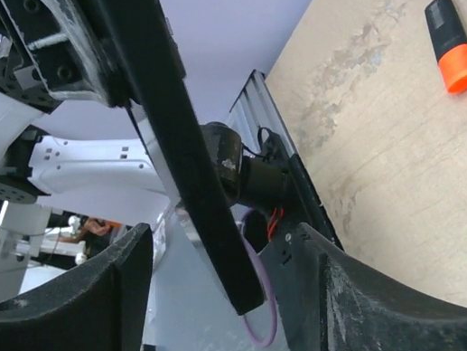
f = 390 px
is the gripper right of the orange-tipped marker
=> no
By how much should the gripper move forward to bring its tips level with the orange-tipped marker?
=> 202 millimetres
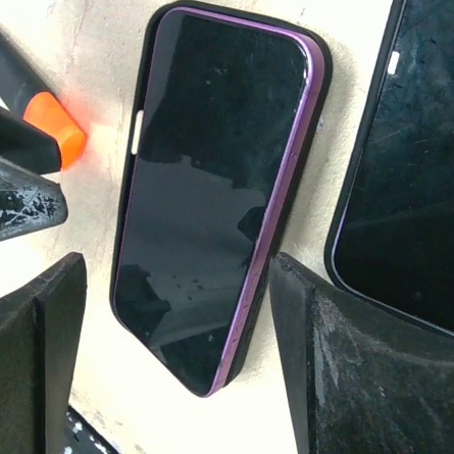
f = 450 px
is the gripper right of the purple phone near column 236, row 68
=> no
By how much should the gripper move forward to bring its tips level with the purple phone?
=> 51 millimetres
